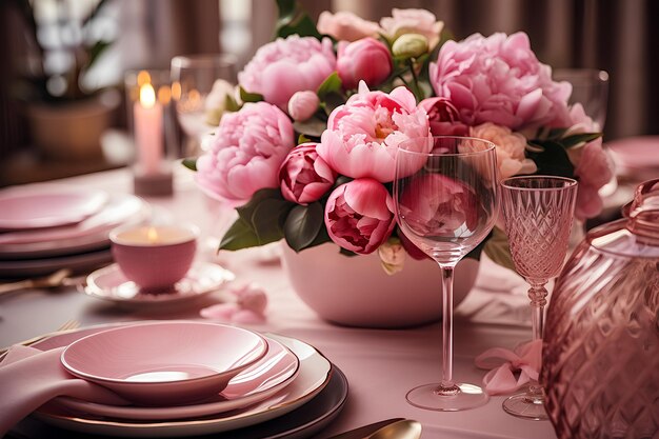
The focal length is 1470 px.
Q: The pink dinner plate at <219, 403>: how long? Reply in plain English.
A: 18.5 centimetres, roughly.
Q: Report the depth value at the pink dinner plate at <219, 403>. Reply in plain English.
A: Somewhere near 107.6 centimetres.
Q: Jaw opening for the clear wine glass at <446, 233>? Reply in plain English.
A: 6.8 centimetres or so.
Q: Work out which of the teacup saucer at <137, 296> and the pink textured glass vessel at <537, 254> is closer to the camera. Reply in plain English.
A: The pink textured glass vessel, I think.
